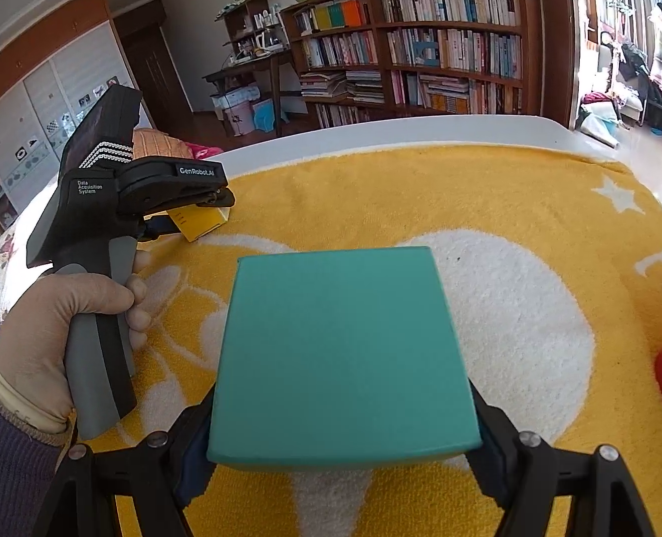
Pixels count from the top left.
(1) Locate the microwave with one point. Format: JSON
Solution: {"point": null}
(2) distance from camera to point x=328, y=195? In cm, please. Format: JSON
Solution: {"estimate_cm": 27.5}
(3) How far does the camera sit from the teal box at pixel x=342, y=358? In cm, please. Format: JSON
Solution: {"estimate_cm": 9.0}
